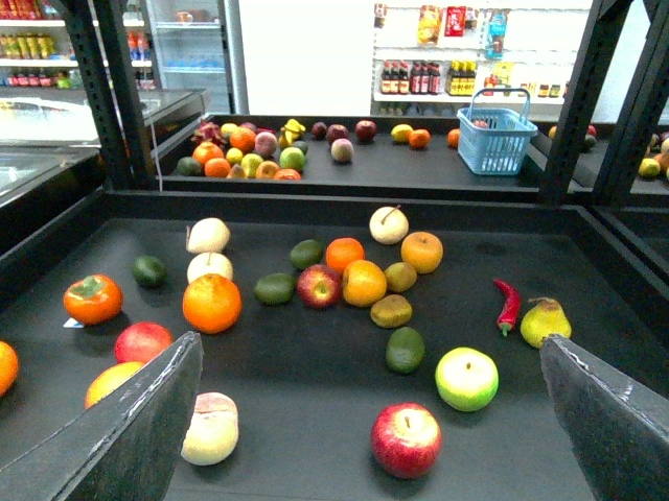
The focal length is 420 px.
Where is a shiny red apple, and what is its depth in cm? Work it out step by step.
Location: (405, 437)
Opposite edges: (406, 403), (406, 478)
Size in pixels = 478 - 403 = 75 px
Real size ≈ 8.3 cm
Distance from the camera = focal length × real size / size in pixels = 420 × 8.3 / 75 = 46.5 cm
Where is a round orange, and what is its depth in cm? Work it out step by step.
Location: (363, 281)
Opposite edges: (364, 260), (364, 306)
Size in pixels = 306 - 260 = 46 px
Real size ≈ 8.4 cm
Distance from the camera = focal length × real size / size in pixels = 420 × 8.4 / 46 = 76.7 cm
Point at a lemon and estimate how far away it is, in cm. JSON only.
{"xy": [400, 133], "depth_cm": 158.8}
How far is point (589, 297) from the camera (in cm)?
78.4
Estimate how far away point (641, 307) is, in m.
0.737
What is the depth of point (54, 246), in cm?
87.8
